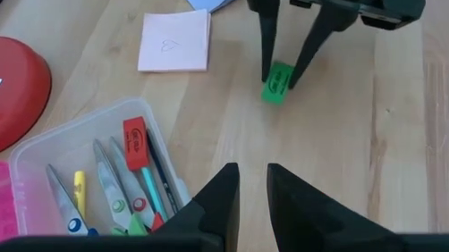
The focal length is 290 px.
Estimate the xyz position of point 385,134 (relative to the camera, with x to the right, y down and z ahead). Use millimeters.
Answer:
(148, 8, 264)

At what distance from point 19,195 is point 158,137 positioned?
12.6 centimetres

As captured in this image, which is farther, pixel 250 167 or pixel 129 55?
pixel 129 55

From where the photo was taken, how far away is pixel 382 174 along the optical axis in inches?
9.83

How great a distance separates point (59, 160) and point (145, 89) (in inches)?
4.38

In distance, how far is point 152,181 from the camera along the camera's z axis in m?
0.259

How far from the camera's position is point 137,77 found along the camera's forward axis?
32.2cm

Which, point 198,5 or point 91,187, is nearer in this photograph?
point 91,187

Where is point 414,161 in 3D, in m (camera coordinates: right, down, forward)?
(0.168, 0.031, 0.251)

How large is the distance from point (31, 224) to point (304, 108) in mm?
259

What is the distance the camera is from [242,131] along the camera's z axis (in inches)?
11.08

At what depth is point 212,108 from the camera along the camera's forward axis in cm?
29.5

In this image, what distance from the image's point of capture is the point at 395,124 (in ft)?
0.877

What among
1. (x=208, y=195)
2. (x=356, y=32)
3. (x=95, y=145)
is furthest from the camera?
(x=356, y=32)

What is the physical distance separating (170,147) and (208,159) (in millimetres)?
40

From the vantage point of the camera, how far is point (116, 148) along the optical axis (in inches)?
10.91

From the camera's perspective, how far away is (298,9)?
338mm

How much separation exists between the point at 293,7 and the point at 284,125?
0.505 feet

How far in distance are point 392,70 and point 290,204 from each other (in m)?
0.276

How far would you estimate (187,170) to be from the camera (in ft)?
0.889

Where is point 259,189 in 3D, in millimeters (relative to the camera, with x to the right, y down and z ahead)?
(31, 56, 257)

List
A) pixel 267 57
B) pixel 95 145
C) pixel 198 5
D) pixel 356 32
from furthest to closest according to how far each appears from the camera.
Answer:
pixel 198 5, pixel 356 32, pixel 95 145, pixel 267 57

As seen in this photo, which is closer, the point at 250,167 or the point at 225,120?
the point at 250,167
